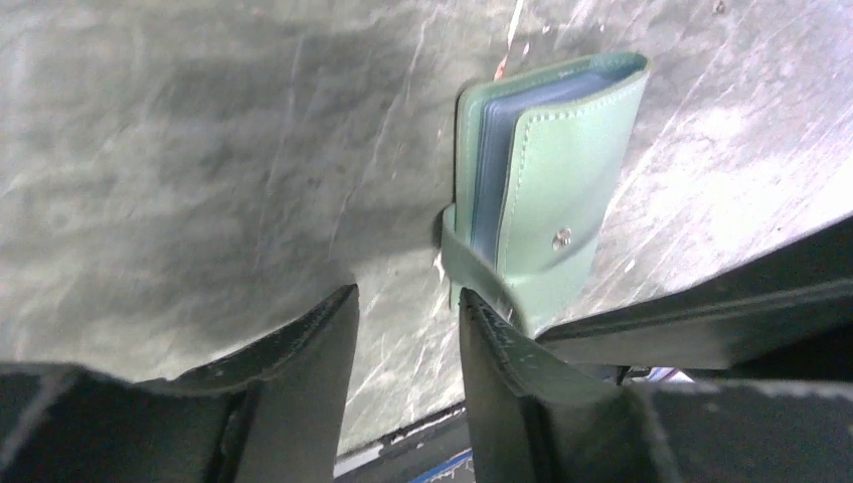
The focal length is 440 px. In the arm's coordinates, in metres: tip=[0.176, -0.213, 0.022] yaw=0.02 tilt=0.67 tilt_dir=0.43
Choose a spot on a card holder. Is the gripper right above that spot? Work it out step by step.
Card holder: pixel (547, 190)
Going straight down, the gripper lands at: (384, 271)
Gap right in the image ≈ 0.042 m
Gap up in the image ≈ 0.036 m
Image right, in the arm's axes = (cos(yaw), sin(yaw)) = (cos(0.02), sin(0.02)) = (1.000, 0.020)
Image up, in the arm's axes = (-sin(yaw), cos(yaw)) = (-0.020, 1.000)
Move = gap right · image right + gap up · image up = 0.042 · (1.000, 0.020) + 0.036 · (-0.020, 1.000) = (0.041, 0.037) m
New position = tip + move = (0.176, -0.213) + (0.041, 0.037) = (0.217, -0.176) m
Length of the move = √(0.041² + 0.037²) = 0.055 m
Lined up (within 0.02 m)? 0.055 ≥ 0.02, so no
